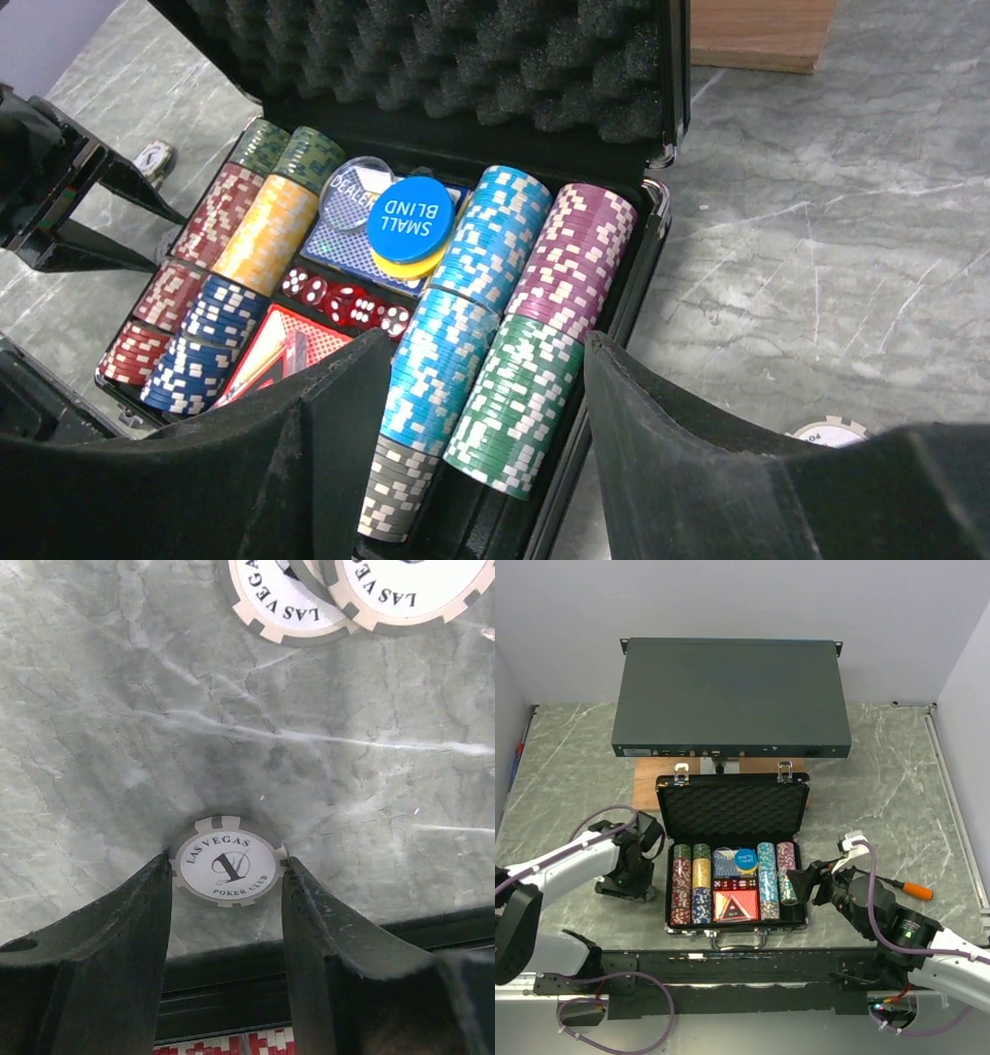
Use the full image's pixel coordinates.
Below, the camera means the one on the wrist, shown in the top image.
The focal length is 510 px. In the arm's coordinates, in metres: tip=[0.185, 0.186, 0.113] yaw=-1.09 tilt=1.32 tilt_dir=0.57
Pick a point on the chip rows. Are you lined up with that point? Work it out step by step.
Chip rows: pixel (462, 338)
Going straight down, the gripper lands at: (546, 386)
Offset right in the image ≈ -0.039 m
Offset up in the image ≈ 0.025 m
Image right, in the arm's axes = (cos(yaw), sin(yaw)) = (cos(-1.09), sin(-1.09)) = (0.462, -0.887)
Image up, in the arm's axes = (-sin(yaw), cos(yaw)) = (0.887, 0.462)
Move = offset right · image right + offset up · image up = -0.039 · (0.462, -0.887) + 0.025 · (0.887, 0.462) = (0.004, 0.046) m
New position = tip + move = (0.185, 0.186) + (0.004, 0.046) = (0.189, 0.232) m
Distance to move = √(0.004² + 0.046²) = 0.046 m
Lined up (within 0.02 m)? 0.046 ≥ 0.02, so no
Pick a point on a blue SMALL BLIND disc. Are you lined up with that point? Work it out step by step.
Blue SMALL BLIND disc: pixel (410, 218)
Going straight down, the gripper lands at: (546, 386)
Offset right in the image ≈ -0.070 m
Offset up in the image ≈ 0.094 m
Image right, in the arm's axes = (cos(yaw), sin(yaw)) = (cos(-1.09), sin(-1.09)) = (0.462, -0.887)
Image up, in the arm's axes = (-sin(yaw), cos(yaw)) = (0.887, 0.462)
Move = offset right · image right + offset up · image up = -0.070 · (0.462, -0.887) + 0.094 · (0.887, 0.462) = (0.051, 0.106) m
New position = tip + move = (0.185, 0.186) + (0.051, 0.106) = (0.236, 0.292) m
Distance to move = √(0.051² + 0.106²) = 0.118 m
Lined up (within 0.02 m)? 0.118 ≥ 0.02, so no
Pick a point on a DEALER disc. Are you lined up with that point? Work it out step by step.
DEALER disc: pixel (351, 186)
Going straight down, the gripper lands at: (546, 386)
Offset right in the image ≈ -0.118 m
Offset up in the image ≈ 0.129 m
Image right, in the arm's axes = (cos(yaw), sin(yaw)) = (cos(-1.09), sin(-1.09)) = (0.462, -0.887)
Image up, in the arm's axes = (-sin(yaw), cos(yaw)) = (0.887, 0.462)
Move = offset right · image right + offset up · image up = -0.118 · (0.462, -0.887) + 0.129 · (0.887, 0.462) = (0.060, 0.164) m
New position = tip + move = (0.185, 0.186) + (0.060, 0.164) = (0.245, 0.350) m
Distance to move = √(0.060² + 0.164²) = 0.175 m
Lined up (within 0.02 m)? 0.175 ≥ 0.02, so no
